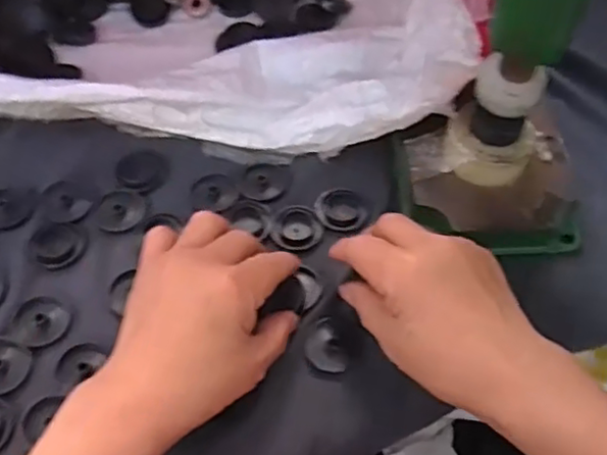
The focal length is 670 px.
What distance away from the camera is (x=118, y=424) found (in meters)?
0.31

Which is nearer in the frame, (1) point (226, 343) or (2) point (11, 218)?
(1) point (226, 343)

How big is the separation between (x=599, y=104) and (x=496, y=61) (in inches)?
6.67

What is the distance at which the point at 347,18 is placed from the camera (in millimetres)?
564

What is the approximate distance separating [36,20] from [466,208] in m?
0.37

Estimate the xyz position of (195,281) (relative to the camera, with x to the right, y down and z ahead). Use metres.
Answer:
(-0.056, 0.028, 0.348)

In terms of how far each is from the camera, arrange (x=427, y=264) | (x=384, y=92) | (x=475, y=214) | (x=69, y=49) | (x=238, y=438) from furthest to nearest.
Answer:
1. (x=69, y=49)
2. (x=384, y=92)
3. (x=475, y=214)
4. (x=238, y=438)
5. (x=427, y=264)

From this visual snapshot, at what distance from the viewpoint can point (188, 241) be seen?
37.8 centimetres

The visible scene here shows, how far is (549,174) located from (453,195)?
0.228 ft

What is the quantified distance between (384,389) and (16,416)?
0.684ft

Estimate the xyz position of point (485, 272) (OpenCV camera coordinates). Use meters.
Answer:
(0.094, 0.024, 0.343)

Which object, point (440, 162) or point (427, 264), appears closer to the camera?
point (427, 264)

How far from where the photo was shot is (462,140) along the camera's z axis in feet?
1.41

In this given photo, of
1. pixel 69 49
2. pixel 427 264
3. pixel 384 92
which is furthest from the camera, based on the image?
pixel 69 49

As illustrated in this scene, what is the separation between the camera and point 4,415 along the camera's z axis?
38.2 centimetres

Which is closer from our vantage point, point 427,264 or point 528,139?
point 427,264

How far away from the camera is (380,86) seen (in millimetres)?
473

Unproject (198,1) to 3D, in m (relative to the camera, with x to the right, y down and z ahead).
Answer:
(-0.088, -0.190, 0.567)

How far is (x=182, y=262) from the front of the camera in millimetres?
358

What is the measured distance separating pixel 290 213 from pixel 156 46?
20.2 cm

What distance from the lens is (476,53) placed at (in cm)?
41.2

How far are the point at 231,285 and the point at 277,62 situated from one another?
8.86 inches

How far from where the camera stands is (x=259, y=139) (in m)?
0.48
